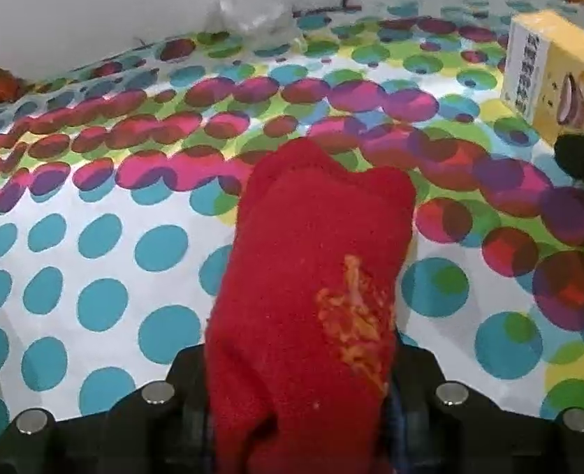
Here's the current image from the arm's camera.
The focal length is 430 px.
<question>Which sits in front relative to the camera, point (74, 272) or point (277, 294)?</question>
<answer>Point (277, 294).</answer>
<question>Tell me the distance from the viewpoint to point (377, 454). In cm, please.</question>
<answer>8.2 centimeters.</answer>
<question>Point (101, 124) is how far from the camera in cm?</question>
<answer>24.2 centimeters.</answer>
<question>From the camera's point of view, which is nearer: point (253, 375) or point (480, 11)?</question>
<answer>Point (253, 375).</answer>
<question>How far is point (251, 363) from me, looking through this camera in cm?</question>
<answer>8.1 centimeters.</answer>
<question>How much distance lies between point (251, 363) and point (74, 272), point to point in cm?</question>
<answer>12.7 centimeters.</answer>
